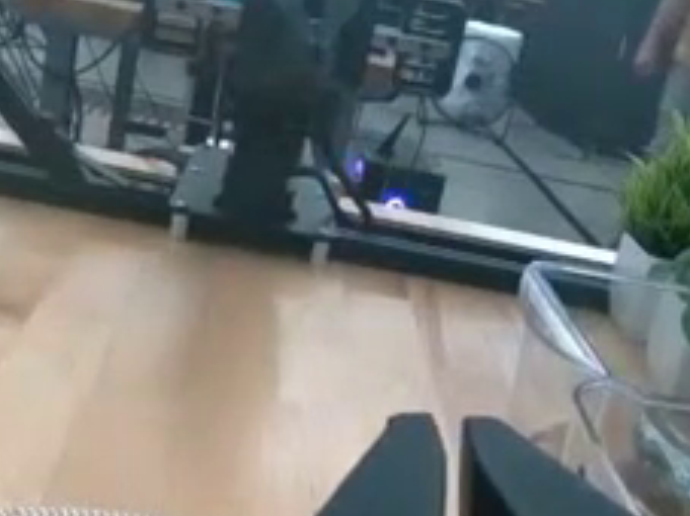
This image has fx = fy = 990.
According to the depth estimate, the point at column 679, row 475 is 17.5 inches from the camera.
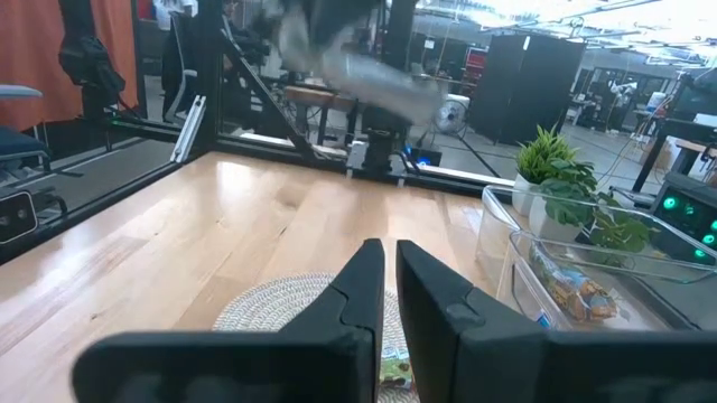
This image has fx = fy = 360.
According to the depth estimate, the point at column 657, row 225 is 19.1 inches from the camera.
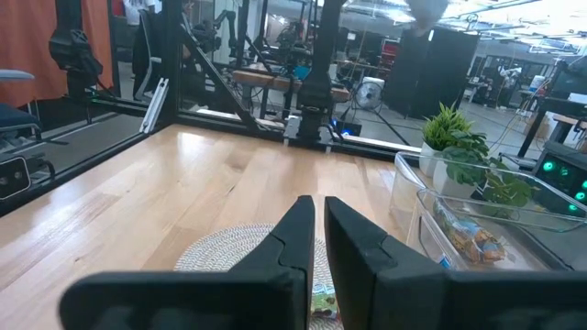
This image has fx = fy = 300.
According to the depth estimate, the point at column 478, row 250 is 15.8 inches from the camera.
